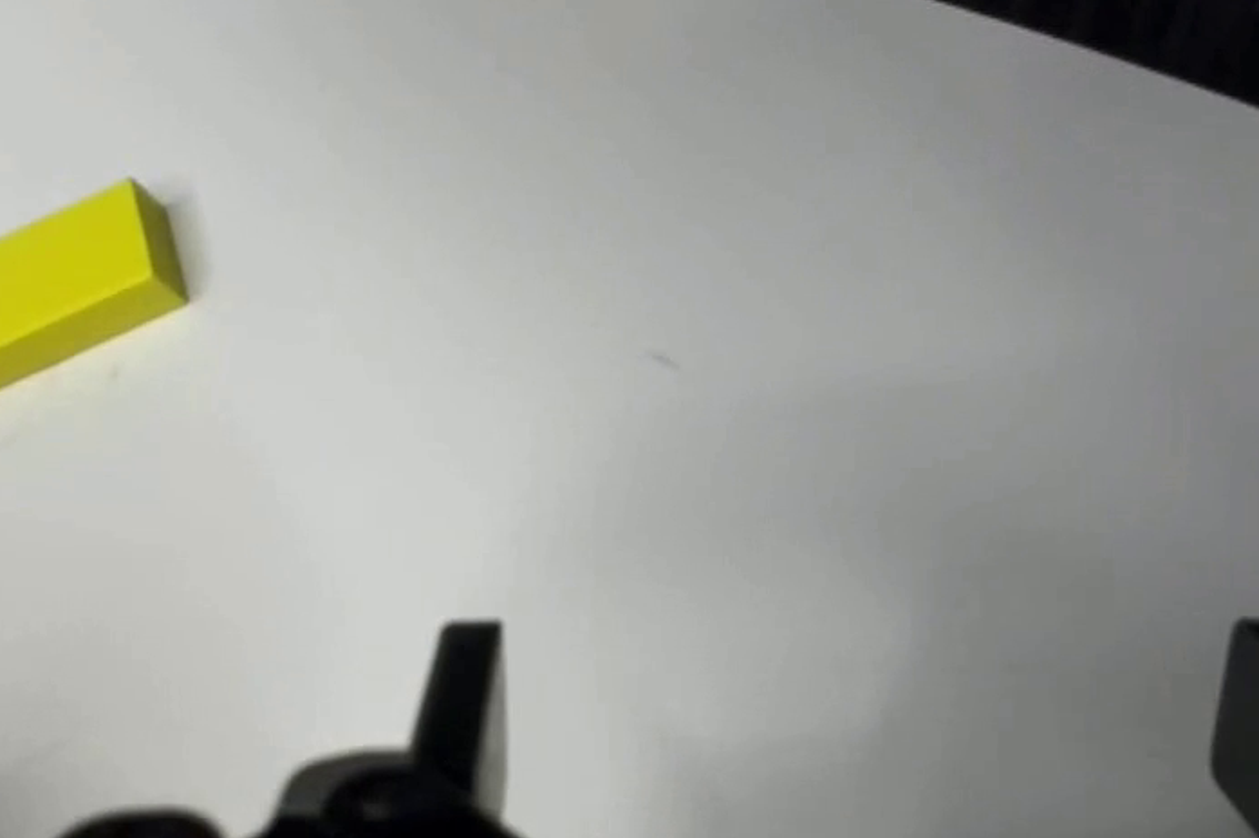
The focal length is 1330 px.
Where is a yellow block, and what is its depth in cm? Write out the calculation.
Location: (44, 289)
Edge pixels: (15, 232), (73, 357)
Span in pixels = √((73 − 15)² + (357 − 232)²) = 138 px
Physical span ≈ 3.1 cm
Distance = focal length × physical span ÷ span in pixels = 1330 × 3.1 ÷ 138 = 29.9 cm
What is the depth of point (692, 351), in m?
0.267
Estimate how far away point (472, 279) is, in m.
0.285
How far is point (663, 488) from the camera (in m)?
0.258
